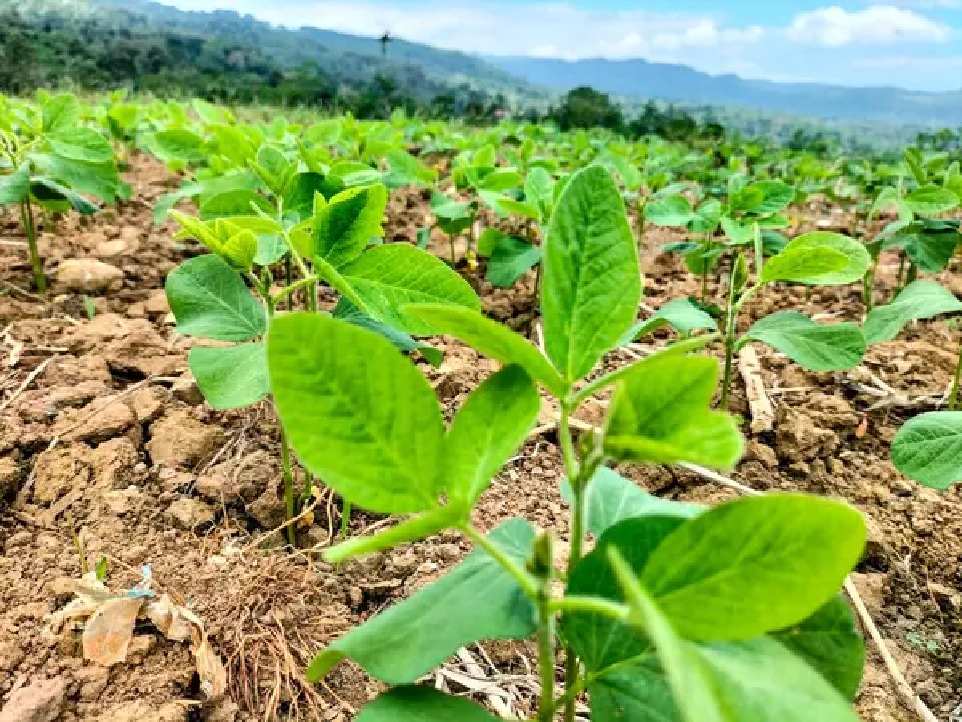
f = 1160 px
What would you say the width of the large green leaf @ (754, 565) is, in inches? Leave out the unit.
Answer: 1.3
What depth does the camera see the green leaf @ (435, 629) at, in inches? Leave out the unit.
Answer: 12.3
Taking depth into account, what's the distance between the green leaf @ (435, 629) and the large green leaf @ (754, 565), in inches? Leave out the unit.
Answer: 3.4
